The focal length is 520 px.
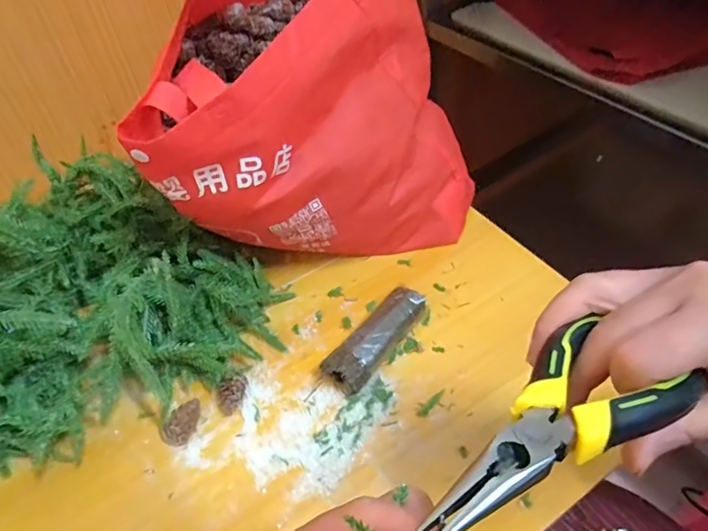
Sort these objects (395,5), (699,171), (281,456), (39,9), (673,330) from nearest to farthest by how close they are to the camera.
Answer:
(673,330) < (281,456) < (395,5) < (39,9) < (699,171)

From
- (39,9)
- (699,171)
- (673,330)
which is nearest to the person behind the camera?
(673,330)

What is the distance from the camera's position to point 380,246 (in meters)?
0.532

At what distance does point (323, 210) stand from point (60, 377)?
25.9 centimetres

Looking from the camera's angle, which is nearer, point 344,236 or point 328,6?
point 328,6

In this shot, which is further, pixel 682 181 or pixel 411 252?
pixel 682 181

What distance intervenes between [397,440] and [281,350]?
0.424 ft

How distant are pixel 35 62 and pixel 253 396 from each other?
1.400 feet

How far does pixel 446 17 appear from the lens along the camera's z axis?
2.618ft

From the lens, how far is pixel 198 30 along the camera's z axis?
1.757 ft

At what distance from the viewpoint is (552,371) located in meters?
0.208

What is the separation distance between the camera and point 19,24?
0.525 meters

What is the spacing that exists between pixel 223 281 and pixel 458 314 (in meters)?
0.216

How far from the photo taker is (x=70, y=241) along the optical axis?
479 mm

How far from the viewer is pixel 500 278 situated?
504 millimetres

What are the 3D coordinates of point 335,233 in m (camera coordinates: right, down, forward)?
(-0.017, -0.030, 0.478)

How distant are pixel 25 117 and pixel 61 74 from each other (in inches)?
2.52

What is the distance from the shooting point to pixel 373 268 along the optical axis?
1.725ft

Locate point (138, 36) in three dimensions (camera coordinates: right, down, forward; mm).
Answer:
(-245, -261, 593)

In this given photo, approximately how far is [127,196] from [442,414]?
1.133ft

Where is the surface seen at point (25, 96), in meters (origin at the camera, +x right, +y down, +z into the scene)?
(-0.356, -0.183, 0.564)

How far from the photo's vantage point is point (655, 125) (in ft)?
1.950

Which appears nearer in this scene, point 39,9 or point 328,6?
point 328,6
